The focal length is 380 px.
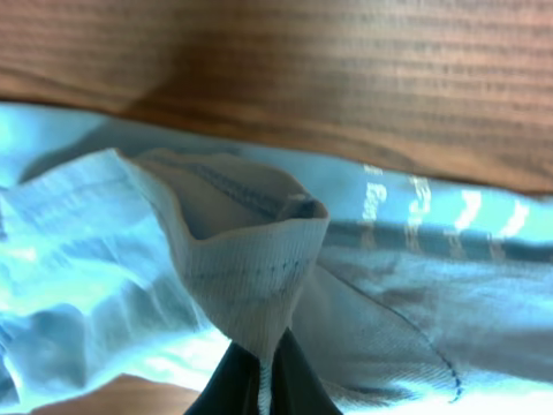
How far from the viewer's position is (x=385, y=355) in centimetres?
19.8

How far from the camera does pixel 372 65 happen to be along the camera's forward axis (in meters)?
0.146

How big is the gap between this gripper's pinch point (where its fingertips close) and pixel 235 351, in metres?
0.021

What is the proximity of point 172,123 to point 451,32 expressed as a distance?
11.5cm

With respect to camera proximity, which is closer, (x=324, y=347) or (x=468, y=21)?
(x=468, y=21)

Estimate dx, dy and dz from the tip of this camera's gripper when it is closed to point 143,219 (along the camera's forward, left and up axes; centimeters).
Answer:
(7.2, 5.7, 2.9)

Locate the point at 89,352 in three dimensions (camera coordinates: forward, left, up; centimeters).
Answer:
(18.7, 9.6, -7.4)

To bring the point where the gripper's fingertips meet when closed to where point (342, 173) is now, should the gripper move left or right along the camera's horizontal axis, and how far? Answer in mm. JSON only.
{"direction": "right", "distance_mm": 33}

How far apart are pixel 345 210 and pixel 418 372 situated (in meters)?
0.104

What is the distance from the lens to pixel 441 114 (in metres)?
0.154

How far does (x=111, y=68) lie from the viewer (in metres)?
0.148

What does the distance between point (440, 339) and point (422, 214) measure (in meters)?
0.073

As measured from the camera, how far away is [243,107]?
155mm

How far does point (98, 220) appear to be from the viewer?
0.167 meters

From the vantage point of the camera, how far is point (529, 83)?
148 millimetres

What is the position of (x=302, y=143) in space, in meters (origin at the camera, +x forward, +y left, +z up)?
(0.161, -0.011, 0.027)

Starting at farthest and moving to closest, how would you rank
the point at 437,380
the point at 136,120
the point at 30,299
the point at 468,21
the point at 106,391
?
the point at 106,391
the point at 437,380
the point at 30,299
the point at 136,120
the point at 468,21

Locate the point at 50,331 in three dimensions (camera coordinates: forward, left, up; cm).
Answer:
(18.8, 11.6, -6.4)

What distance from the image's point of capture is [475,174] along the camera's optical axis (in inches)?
6.55

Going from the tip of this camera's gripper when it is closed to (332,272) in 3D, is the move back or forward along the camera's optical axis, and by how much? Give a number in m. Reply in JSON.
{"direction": "forward", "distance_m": 0.087}

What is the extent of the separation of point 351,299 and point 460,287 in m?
0.054

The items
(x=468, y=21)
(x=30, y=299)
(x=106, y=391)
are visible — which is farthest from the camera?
(x=106, y=391)

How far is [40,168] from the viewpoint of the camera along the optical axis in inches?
6.38

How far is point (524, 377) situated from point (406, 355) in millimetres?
68

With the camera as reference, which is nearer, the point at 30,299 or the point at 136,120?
the point at 136,120

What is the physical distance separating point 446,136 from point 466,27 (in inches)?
1.64

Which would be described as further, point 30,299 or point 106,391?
point 106,391
